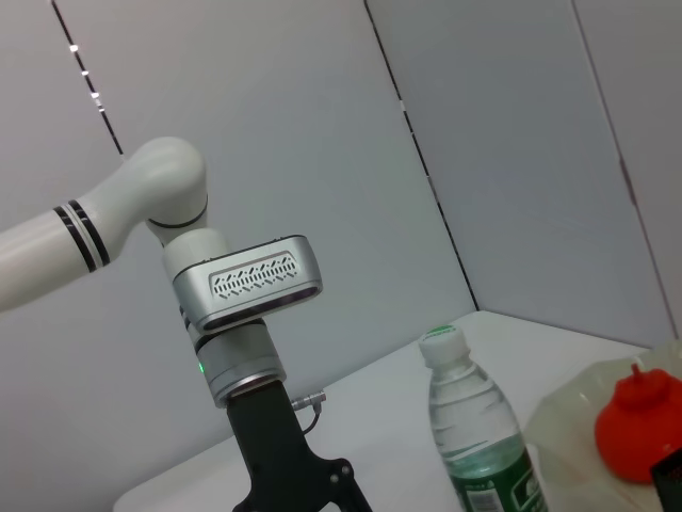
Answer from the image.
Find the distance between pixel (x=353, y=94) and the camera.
956 mm
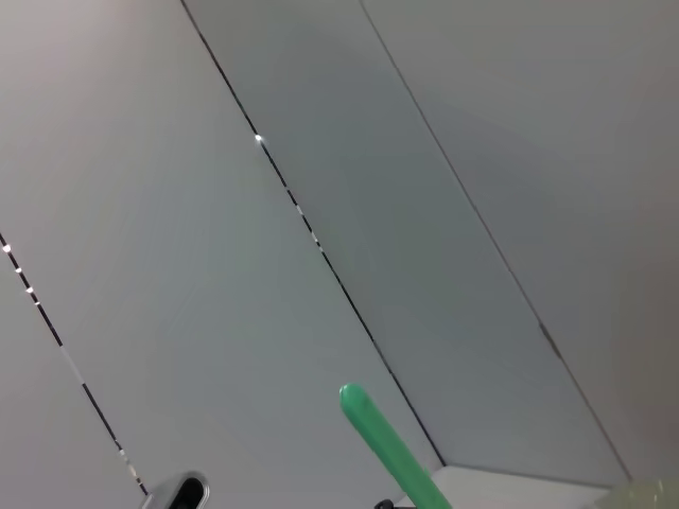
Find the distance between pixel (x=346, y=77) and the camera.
772 mm
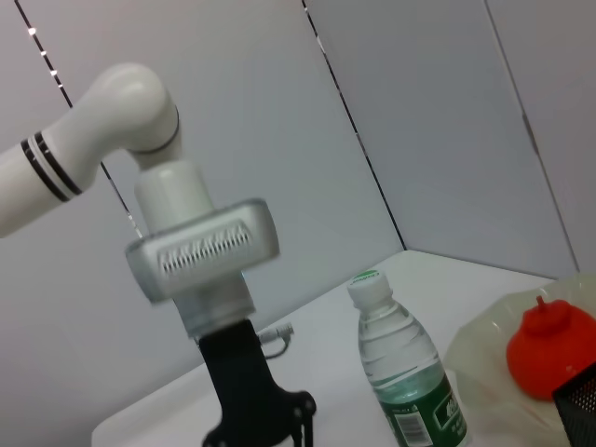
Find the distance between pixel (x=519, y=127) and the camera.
625 mm
